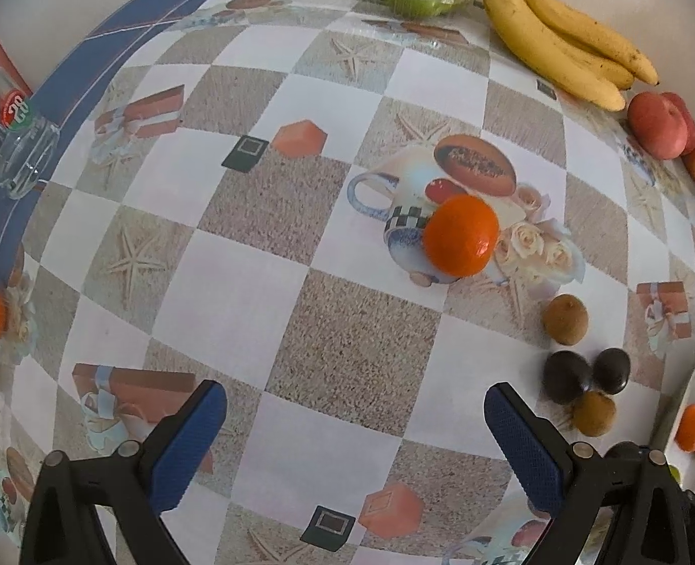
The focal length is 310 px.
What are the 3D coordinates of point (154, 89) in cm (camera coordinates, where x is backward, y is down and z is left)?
(-17.4, -15.3, 15.3)

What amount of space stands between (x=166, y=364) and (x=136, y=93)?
215mm

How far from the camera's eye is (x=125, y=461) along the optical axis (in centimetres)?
5.5

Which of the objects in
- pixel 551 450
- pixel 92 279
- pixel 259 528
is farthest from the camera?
pixel 92 279

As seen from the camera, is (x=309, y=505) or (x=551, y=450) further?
(x=309, y=505)

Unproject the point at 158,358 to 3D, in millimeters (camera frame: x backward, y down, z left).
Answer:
(-132, 37, 96)

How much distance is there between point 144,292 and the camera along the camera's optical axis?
141mm

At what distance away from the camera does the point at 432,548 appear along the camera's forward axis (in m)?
0.11

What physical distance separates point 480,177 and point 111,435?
10.11 inches

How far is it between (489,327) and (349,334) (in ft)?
0.23

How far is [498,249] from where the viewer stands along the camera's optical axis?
151 mm

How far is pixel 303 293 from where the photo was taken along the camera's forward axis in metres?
0.14

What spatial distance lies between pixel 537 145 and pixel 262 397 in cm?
22.6

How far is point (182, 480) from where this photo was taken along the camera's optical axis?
6.7cm

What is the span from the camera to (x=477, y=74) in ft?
0.60

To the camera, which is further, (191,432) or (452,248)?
(452,248)

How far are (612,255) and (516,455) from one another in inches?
6.43

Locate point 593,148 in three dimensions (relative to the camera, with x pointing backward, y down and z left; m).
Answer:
(-0.172, -0.108, -0.193)

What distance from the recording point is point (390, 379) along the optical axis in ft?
0.44

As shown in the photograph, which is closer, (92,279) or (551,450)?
(551,450)

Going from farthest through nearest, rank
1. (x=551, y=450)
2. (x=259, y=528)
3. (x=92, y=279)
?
1. (x=92, y=279)
2. (x=259, y=528)
3. (x=551, y=450)

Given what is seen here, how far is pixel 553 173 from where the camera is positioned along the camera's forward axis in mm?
163
